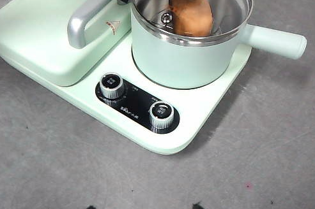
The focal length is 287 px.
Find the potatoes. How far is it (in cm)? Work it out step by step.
Pixel: (191, 15)
Edges: (172, 15), (212, 15)
Size in the image = 212 - 172 = 40 px
Real size: about 5.3 cm
Distance from the camera = focal length * real size / size in the image = 287 * 5.3 / 40 = 38.0 cm
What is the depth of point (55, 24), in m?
0.43
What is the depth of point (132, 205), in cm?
40.1
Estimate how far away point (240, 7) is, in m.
0.38
